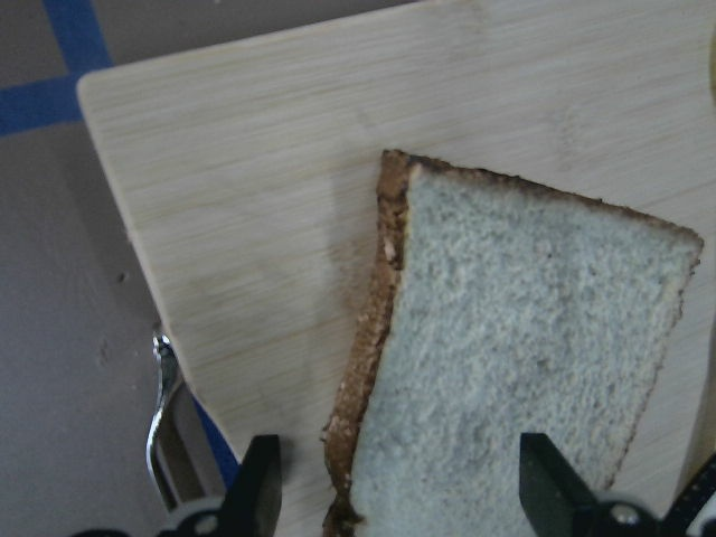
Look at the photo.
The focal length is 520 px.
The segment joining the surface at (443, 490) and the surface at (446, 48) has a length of 12.7 centimeters.
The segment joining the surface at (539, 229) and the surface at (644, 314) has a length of 5.1 centimeters.
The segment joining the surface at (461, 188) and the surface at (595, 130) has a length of 5.7 centimeters.
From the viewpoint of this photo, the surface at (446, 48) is 13.7 centimeters away.
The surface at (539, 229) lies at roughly 14.2 centimeters from the camera.
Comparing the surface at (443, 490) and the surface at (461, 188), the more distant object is the surface at (443, 490).
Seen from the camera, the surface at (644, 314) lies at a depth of 16.2 centimeters.
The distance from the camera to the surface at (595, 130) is 15.7 centimeters.
